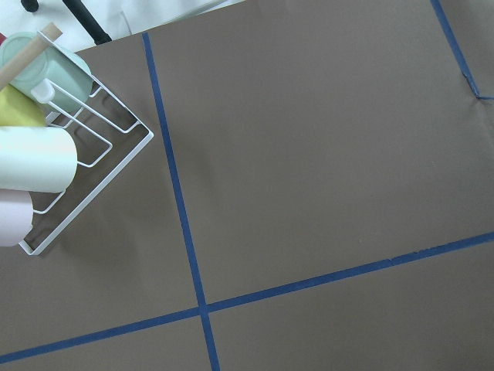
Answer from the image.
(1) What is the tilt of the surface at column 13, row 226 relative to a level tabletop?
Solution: 69 degrees
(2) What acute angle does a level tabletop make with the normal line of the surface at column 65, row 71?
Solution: 2 degrees
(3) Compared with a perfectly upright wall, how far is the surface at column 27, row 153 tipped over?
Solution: 34 degrees
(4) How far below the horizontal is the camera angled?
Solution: 77 degrees
